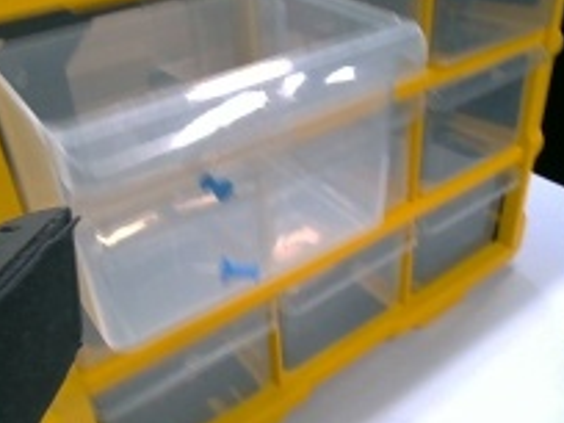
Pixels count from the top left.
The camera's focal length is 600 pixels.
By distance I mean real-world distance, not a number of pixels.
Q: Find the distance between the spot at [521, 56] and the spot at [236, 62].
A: The real-world distance between the spot at [521, 56] and the spot at [236, 62] is approximately 0.25 meters.
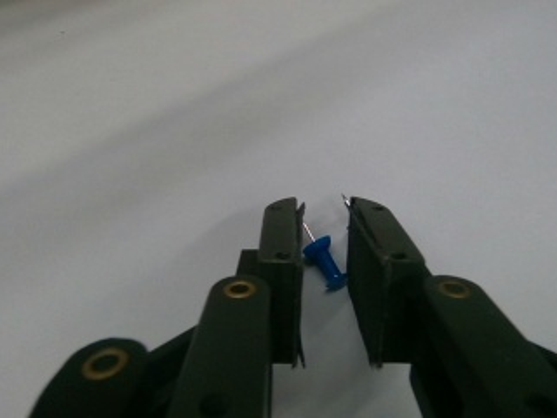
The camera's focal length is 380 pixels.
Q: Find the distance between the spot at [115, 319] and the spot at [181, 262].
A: The real-world distance between the spot at [115, 319] and the spot at [181, 262] is approximately 0.02 meters.
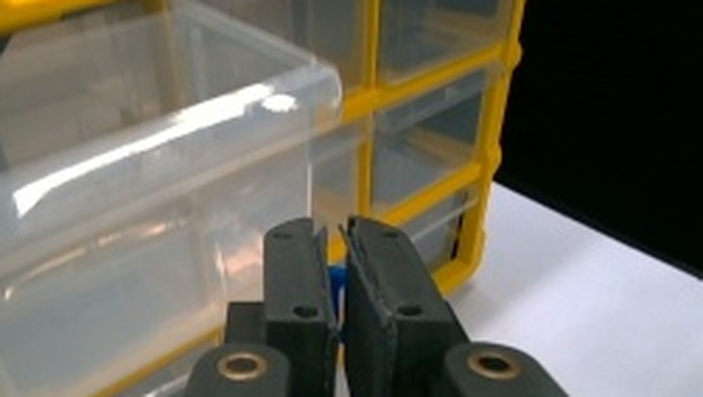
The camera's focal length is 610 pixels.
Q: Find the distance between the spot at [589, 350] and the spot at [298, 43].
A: The real-world distance between the spot at [589, 350] and the spot at [298, 43] is approximately 0.33 meters.
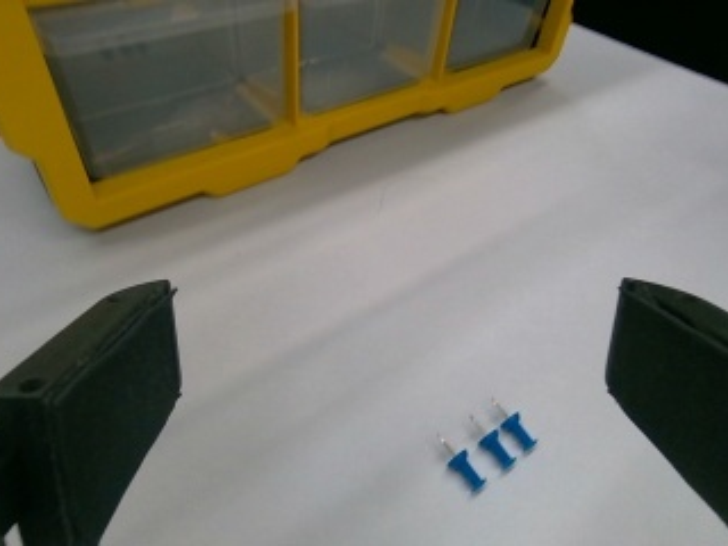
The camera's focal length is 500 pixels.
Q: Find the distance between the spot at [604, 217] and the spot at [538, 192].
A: The real-world distance between the spot at [604, 217] and the spot at [538, 192] is approximately 0.04 meters.
